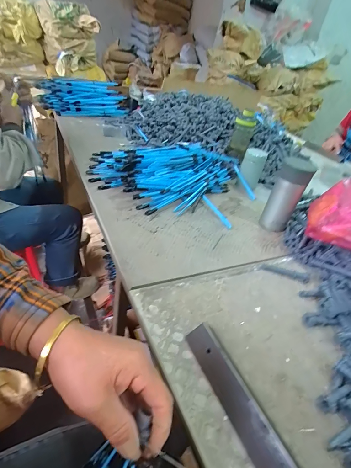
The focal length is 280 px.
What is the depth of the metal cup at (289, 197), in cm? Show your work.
Edges: (305, 157), (264, 229)
True span ≈ 19.8 cm
Span in the image = √((305 - 264)² + (229 - 157)²) = 83 px
Distance from the camera = focal length · true span / span in the image = 280 · 19.8 / 83 = 66.8 cm
